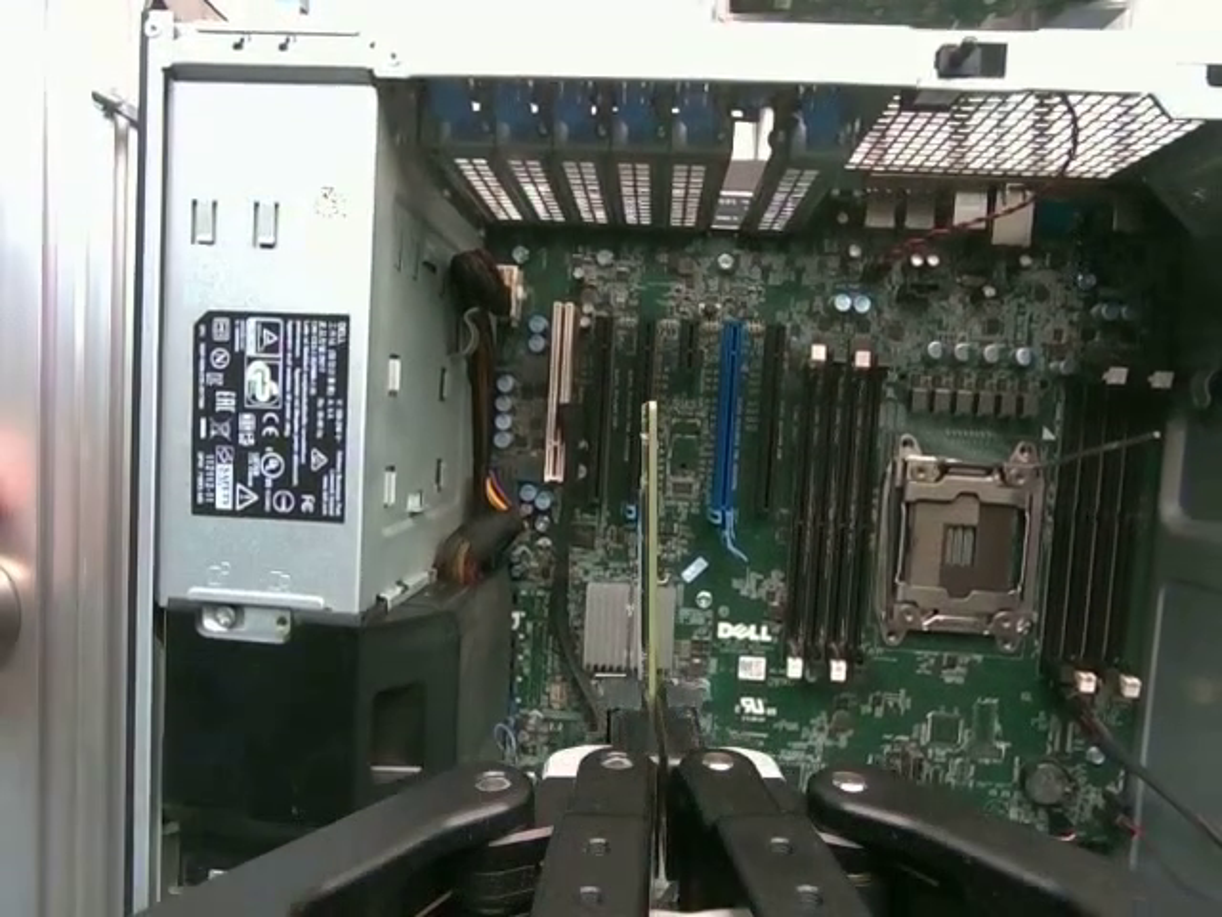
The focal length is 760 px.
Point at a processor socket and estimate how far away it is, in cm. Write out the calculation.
Position in the image: (961, 520)
Edge pixels: (956, 630), (965, 462)
Size in the image = sqrt((965 - 956)**2 + (630 - 462)**2) = 168 px
Real size ~ 8.1 cm
Depth = focal length * real size / size in the image = 760 * 8.1 / 168 = 36.6 cm
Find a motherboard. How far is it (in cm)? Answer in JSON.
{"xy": [909, 425], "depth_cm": 36.2}
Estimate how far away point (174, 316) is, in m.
0.23
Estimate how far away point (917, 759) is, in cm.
36.2
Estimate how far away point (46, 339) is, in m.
0.40
